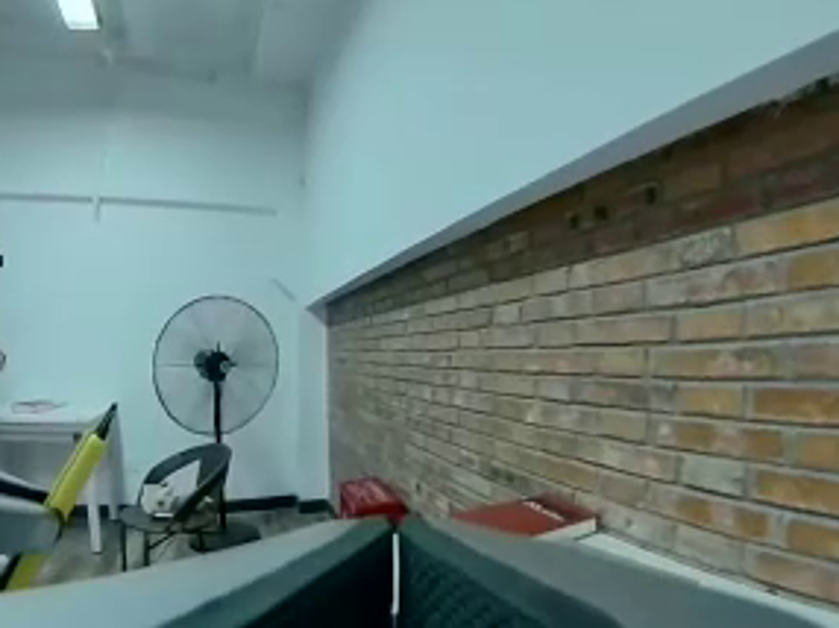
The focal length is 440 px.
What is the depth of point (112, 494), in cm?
230.6
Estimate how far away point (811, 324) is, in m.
0.449
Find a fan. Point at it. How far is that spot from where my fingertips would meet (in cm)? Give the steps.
Where the fingertips would meet: pixel (379, 491), depth ≈ 10.7 cm
Fan: pixel (218, 359), depth ≈ 226.3 cm
Ahead = object depth - fingertip depth = 226.3 - 10.7 = 215.6 cm
Right of the fingertips ≈ -100.5 cm
Down from the fingertips ≈ 35.8 cm
Total distance = √(ahead² + right² + down²) = √(215.6² + (-100.5)² + 35.8²) = 240.6 cm
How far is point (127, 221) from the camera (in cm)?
261.5
